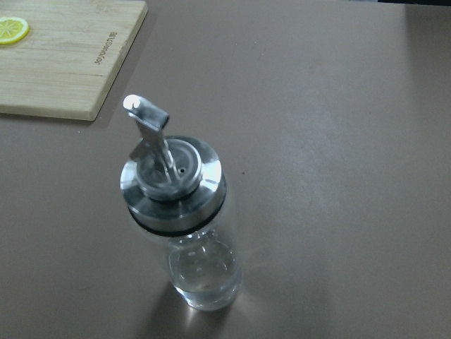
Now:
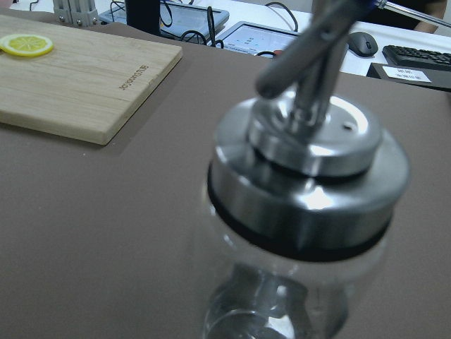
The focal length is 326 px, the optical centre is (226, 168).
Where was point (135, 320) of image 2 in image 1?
[136, 252]
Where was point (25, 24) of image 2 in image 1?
out of view
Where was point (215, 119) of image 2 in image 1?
[183, 78]
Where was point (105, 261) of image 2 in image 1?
[110, 216]
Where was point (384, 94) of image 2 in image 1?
[342, 18]
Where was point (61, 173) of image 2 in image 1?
[65, 151]
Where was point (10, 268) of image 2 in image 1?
[47, 230]
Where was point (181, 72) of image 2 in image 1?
[149, 29]
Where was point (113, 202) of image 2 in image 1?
[108, 169]
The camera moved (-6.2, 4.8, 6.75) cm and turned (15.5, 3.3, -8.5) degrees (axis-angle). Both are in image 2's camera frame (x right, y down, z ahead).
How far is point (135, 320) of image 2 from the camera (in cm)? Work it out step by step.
Same point in image 1: (136, 252)
Lens distortion: small
Corrected for the turn = (136, 252) rotated by (-15.5, -3.3, 8.5) degrees = (84, 340)
Parallax in x = 84 − 135 = -51 px
Pixels from centre = 84 − 226 = -142 px
Depth = (focal length × move right − pixels from centre × move ahead) ÷ parallax = (326 × (-6.2) − (-142) × 6.75) ÷ (-51) = (-2021.2 − (-958.5)) ÷ (-51) = -1062.7 ÷ (-51) = 20.8 cm
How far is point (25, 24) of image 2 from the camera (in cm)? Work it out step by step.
Same point in image 1: out of view, so can't triangulate
Depth ≈ 51.3 cm
